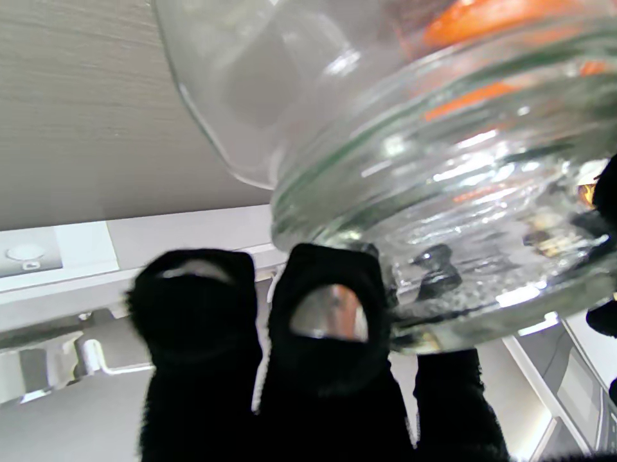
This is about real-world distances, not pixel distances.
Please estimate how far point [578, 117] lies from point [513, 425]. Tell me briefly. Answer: 635 mm or so.
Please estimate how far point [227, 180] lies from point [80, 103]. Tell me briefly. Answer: 176 mm or so.
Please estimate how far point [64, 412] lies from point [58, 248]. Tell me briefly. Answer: 148 mm or so.
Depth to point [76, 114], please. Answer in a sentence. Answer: It's 232 mm away.
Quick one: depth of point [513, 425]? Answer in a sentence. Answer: It's about 527 mm away.
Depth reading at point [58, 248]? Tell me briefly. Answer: About 357 mm.
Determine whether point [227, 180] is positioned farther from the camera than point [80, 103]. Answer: yep
